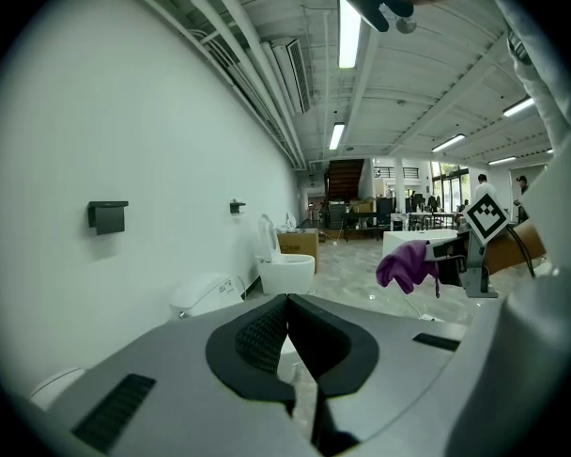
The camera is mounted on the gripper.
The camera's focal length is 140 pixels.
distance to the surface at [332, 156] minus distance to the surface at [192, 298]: 12 ft.
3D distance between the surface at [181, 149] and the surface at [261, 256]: 4 ft.
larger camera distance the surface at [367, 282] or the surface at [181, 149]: The surface at [367, 282].
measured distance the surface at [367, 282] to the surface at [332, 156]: 13 ft.
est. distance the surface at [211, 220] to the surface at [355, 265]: 8 ft.
